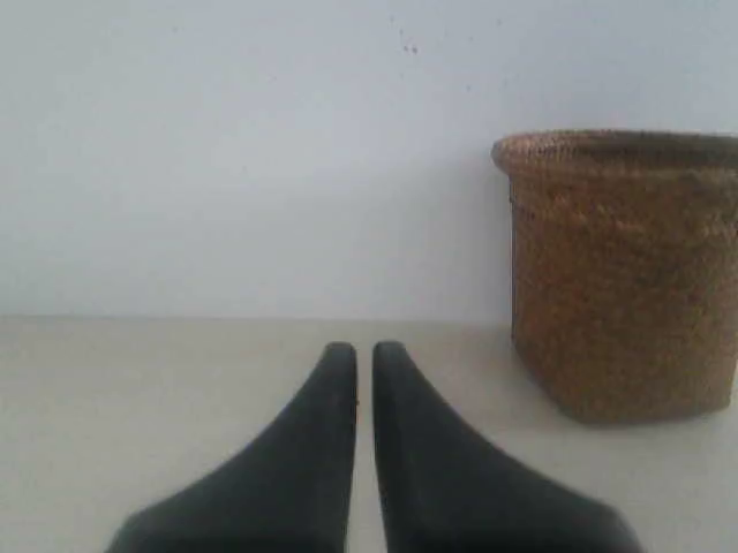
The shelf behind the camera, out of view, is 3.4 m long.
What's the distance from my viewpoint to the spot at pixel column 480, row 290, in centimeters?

69.3 cm

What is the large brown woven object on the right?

It is a basket.

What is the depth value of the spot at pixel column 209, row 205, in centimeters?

65.9 cm

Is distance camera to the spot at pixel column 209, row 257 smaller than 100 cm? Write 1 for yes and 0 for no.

1

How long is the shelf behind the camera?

3.4 m

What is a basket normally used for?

Holding or carrying things.

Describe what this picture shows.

A brown woven basket stands on a pale surface in front of a plain white wall, with two dark gripper fingers reaching in from the bottom.

